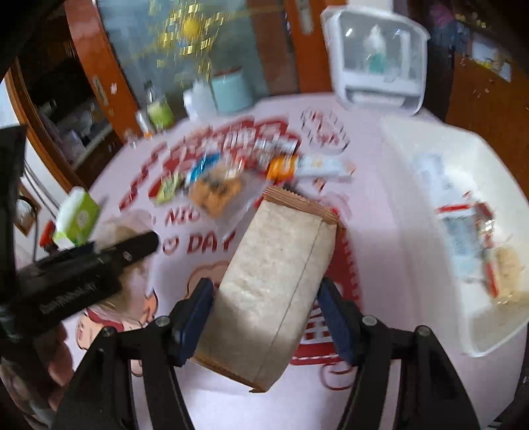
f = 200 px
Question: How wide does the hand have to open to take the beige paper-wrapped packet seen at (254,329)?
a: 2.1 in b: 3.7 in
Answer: a: 2.1 in

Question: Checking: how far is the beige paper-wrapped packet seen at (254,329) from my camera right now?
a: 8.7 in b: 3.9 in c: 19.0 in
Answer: b: 3.9 in

